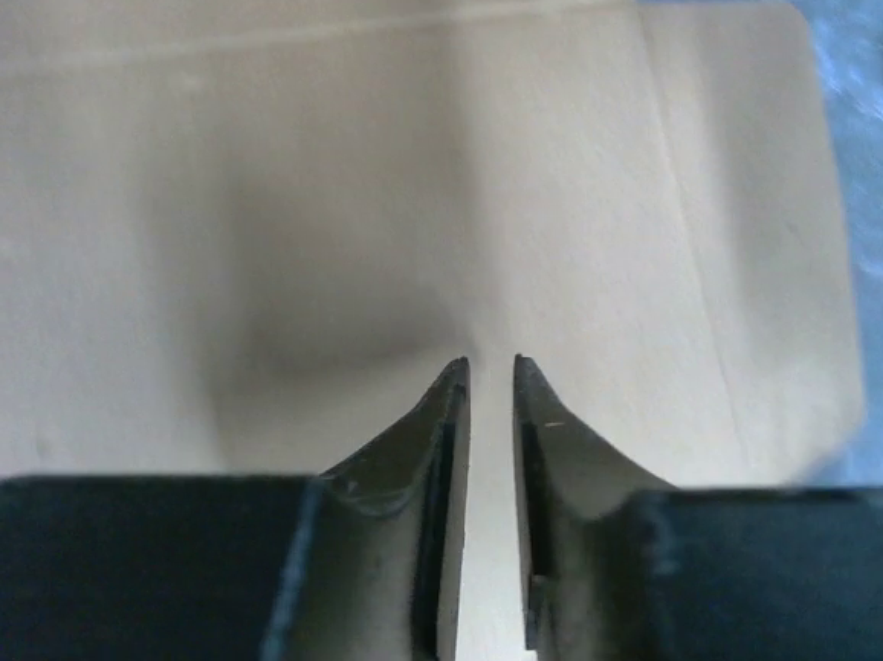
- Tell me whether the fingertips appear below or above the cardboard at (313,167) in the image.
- Below.
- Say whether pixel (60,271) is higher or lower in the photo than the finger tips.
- Higher.
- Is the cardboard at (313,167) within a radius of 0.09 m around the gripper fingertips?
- Yes.
